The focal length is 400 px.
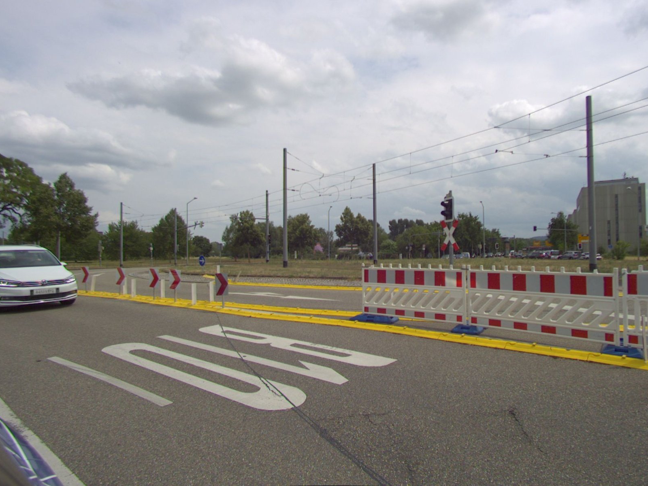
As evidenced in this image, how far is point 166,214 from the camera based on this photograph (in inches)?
2884

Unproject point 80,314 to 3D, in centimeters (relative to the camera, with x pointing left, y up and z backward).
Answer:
(526, -151, -891)

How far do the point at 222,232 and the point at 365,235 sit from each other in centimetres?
2776

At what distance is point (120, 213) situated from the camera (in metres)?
55.7

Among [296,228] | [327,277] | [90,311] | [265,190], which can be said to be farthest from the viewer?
[296,228]

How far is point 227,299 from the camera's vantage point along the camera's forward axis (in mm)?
9896

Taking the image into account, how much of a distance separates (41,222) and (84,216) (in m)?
4.39

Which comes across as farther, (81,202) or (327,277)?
(81,202)

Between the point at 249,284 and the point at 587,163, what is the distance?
17.4m

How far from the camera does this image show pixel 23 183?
53015mm

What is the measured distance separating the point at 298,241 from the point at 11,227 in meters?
41.7

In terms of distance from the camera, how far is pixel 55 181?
50.2 meters

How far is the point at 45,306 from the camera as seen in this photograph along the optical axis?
10.3m

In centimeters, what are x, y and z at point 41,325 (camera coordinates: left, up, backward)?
(528, -149, -775)

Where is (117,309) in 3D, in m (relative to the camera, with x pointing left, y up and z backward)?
(4.82, -1.51, -9.61)

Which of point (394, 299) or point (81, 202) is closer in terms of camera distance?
point (394, 299)

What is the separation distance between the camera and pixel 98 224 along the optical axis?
52329 millimetres

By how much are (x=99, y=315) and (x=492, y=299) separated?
349 inches

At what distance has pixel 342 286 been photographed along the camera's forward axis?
13.2 m

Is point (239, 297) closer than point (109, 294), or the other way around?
point (239, 297)

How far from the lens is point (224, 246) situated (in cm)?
7801

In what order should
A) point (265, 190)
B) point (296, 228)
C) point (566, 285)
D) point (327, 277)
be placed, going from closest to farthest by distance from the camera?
point (566, 285), point (327, 277), point (265, 190), point (296, 228)

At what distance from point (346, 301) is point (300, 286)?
4.19 m
